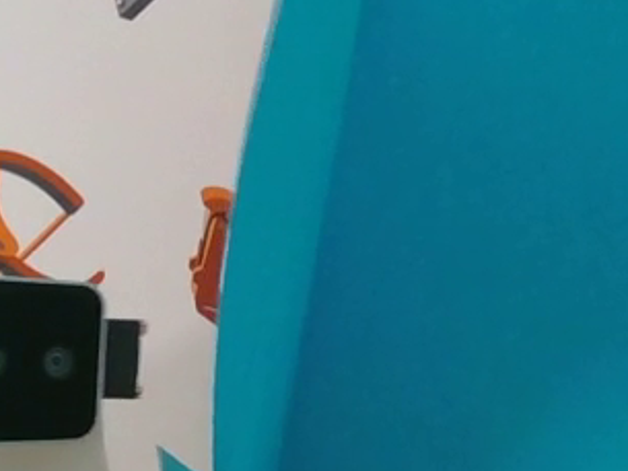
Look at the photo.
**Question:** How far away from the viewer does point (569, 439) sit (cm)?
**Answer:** In camera coordinates, point (569, 439) has a depth of 14.7 cm.

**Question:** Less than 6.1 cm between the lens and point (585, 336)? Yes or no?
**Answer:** no

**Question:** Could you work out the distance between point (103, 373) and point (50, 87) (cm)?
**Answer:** The estimated distance from point (50, 87) to point (103, 373) is 51.1 cm.

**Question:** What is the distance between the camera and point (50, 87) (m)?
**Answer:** Point (50, 87) lies at roughly 0.671 m from the camera.

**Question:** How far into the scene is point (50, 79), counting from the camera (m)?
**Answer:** In camera coordinates, point (50, 79) has a depth of 0.671 m.

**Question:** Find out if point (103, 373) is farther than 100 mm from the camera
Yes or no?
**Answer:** yes

